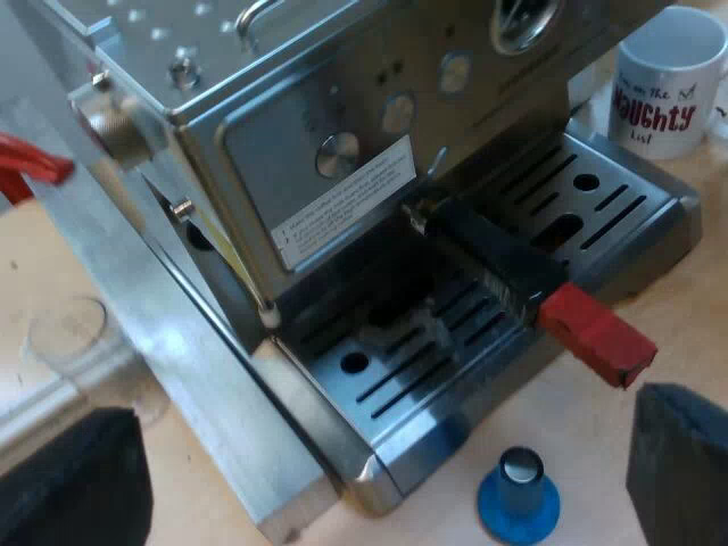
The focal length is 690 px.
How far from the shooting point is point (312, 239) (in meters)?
0.28

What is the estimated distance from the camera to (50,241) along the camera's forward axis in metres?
0.64

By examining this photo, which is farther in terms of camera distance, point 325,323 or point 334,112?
point 325,323

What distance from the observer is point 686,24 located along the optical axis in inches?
22.05

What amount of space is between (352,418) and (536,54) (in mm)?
239

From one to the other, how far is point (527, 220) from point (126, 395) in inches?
12.27

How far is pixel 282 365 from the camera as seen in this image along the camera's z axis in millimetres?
467

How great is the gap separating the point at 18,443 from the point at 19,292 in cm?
16.3

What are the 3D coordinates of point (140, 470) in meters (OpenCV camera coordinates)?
(-0.039, 0.030, 0.116)

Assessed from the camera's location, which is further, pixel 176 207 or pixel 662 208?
pixel 662 208

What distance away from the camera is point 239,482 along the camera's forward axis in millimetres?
425

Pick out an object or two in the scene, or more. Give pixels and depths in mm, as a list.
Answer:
- espresso machine (341, 114): 250 mm
- holder (501, 267): 307 mm

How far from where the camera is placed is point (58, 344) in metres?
0.45

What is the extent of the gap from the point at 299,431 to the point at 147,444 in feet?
0.45

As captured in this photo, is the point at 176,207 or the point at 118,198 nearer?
the point at 176,207

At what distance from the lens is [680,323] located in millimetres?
496

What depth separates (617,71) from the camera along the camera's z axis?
0.56 m

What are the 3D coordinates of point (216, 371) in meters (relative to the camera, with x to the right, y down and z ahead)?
(-0.108, 0.056, 0.476)
